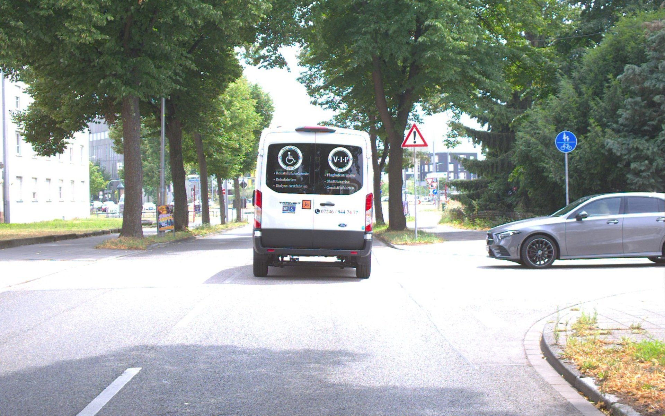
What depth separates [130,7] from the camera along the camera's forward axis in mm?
33028

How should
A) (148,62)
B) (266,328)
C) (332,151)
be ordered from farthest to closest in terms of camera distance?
(148,62), (332,151), (266,328)

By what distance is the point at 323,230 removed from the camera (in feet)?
61.5

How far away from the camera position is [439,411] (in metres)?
8.17

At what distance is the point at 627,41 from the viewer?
37779 mm

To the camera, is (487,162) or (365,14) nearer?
(365,14)

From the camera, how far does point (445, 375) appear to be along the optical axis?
967 cm

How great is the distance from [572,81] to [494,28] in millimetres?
3559

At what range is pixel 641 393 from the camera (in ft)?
27.2

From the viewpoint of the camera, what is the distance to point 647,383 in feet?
28.1

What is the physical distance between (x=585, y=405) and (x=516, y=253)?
14475mm

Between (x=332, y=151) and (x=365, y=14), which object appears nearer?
(x=332, y=151)

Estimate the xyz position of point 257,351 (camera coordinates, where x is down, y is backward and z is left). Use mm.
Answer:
(1361, -11061, 681)

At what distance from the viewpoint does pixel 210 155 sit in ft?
190

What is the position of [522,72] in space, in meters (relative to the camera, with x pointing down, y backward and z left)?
(-5.04, -45.78, -7.41)

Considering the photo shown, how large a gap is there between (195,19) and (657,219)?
627 inches

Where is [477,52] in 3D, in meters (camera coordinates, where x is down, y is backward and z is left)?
(-5.27, -41.60, -5.15)

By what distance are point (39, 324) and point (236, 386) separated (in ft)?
16.5

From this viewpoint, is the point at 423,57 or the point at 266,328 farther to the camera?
the point at 423,57

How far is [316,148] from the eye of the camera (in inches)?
744

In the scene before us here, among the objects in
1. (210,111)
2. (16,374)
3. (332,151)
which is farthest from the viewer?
(210,111)

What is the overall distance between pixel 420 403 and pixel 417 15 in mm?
32779

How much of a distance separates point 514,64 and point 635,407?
121 feet
